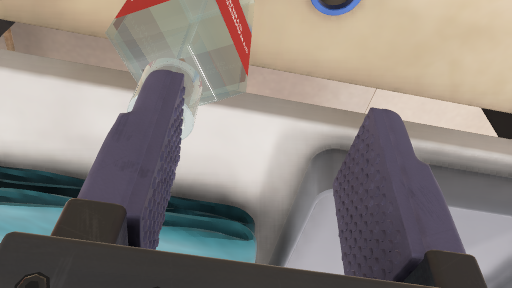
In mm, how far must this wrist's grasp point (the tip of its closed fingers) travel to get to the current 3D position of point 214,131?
208

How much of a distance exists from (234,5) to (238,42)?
2.6cm

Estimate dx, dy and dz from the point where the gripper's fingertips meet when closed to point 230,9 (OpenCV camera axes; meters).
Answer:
(-0.018, -0.072, 0.089)

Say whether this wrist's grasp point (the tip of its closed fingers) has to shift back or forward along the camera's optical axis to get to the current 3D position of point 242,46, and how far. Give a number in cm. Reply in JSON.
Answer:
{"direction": "forward", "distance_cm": 9.7}

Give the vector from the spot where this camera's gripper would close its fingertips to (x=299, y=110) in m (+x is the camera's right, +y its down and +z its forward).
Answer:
(0.033, -0.025, 0.202)

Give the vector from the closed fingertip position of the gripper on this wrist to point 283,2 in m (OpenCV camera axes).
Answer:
(0.018, -0.108, 0.175)

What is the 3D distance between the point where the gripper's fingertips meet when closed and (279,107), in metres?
0.20

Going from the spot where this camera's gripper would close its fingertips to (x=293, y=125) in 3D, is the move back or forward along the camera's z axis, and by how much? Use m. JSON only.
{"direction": "forward", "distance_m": 0.196}

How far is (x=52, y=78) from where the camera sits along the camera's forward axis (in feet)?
1.00

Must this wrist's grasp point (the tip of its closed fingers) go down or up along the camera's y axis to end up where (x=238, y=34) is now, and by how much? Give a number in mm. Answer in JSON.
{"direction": "up", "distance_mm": 60}

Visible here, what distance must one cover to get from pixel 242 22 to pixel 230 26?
33 mm

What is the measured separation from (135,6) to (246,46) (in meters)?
0.07

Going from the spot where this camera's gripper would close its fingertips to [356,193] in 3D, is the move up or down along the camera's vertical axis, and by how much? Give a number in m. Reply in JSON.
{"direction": "down", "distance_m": 0.018}

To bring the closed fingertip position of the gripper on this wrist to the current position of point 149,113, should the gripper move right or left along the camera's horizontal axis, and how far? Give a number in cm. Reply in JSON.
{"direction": "left", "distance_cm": 3.1}

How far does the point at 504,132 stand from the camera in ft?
1.48

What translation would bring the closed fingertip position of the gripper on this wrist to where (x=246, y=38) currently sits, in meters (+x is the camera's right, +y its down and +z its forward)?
(-0.010, -0.062, 0.112)

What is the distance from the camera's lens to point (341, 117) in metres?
0.34

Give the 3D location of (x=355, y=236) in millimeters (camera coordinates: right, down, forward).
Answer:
(29, 27, 116)

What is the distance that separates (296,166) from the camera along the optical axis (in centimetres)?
36.1

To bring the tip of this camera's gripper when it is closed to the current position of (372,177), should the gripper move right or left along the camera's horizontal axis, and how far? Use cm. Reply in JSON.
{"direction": "right", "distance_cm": 2.9}
